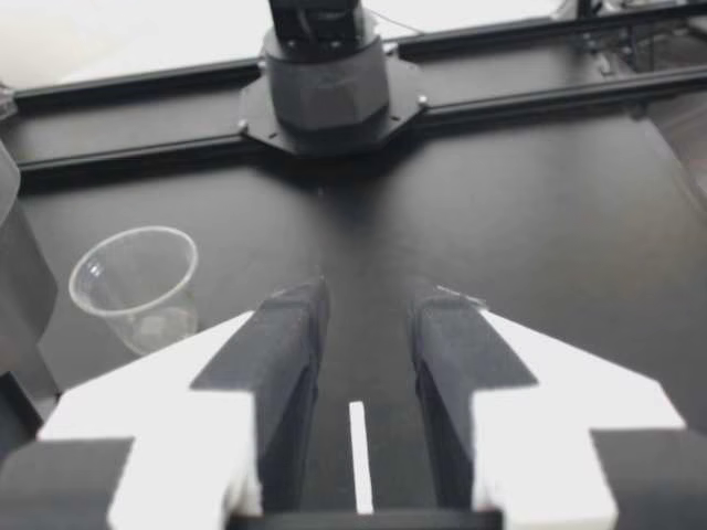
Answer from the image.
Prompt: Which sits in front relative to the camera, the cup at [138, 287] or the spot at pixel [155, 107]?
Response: The cup at [138, 287] is in front.

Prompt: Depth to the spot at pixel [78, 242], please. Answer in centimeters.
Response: Depth: 66.0 centimeters.

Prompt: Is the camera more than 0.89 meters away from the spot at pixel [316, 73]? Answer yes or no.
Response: No.

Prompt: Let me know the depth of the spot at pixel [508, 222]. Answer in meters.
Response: That's 0.619 meters.

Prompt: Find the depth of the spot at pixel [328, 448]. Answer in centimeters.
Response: Roughly 47.4 centimeters from the viewpoint.

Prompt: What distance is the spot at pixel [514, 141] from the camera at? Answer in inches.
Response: The camera is 27.8 inches from the spot at pixel [514, 141].

